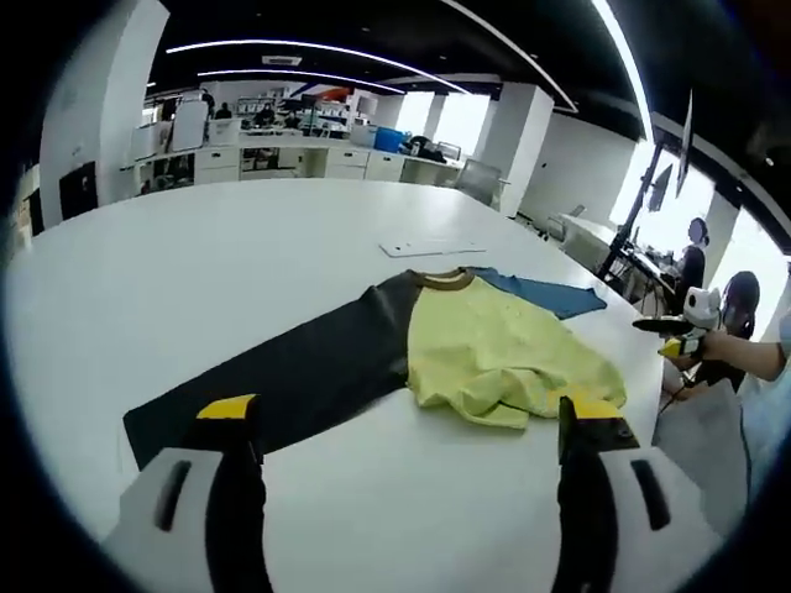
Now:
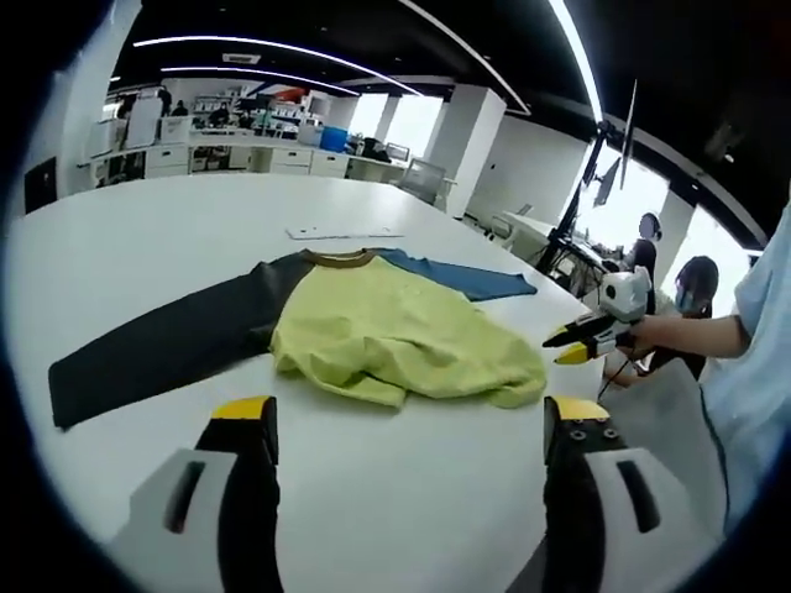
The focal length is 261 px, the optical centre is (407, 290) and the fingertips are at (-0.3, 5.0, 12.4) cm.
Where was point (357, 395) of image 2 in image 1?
[495, 423]
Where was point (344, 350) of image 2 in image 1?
[485, 383]
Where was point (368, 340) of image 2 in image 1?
[504, 372]
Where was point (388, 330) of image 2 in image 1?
[505, 356]
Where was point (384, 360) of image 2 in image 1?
[515, 389]
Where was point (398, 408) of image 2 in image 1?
[524, 430]
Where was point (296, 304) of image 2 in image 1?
[417, 332]
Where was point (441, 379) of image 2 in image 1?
[554, 401]
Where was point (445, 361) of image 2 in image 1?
[556, 384]
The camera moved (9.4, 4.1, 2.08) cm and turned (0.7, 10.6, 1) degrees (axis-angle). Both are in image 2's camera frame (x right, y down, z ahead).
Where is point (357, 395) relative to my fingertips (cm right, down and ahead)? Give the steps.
Same point in image 1: (495, 423)
Lens distortion: too large to triangulate
Depth: about 22.4 cm
Right of the camera: about -4.6 cm
Down from the camera: about 9.7 cm
Offset = (right, down, depth) - fingertips = (-4.6, 9.7, 22.4) - (-0.3, 5.0, 12.4) = (-4.3, 4.7, 10.0) cm
Between the fingers? no
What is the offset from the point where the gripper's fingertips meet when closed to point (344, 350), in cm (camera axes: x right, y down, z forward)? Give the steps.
Same point in image 1: (485, 383)
Lens distortion: too large to triangulate
Depth: about 24.3 cm
Right of the camera: about -6.1 cm
Down from the camera: about 5.7 cm
Offset = (right, down, depth) - fingertips = (-6.1, 5.7, 24.3) - (-0.3, 5.0, 12.4) = (-5.8, 0.7, 11.9) cm
Between the fingers? no
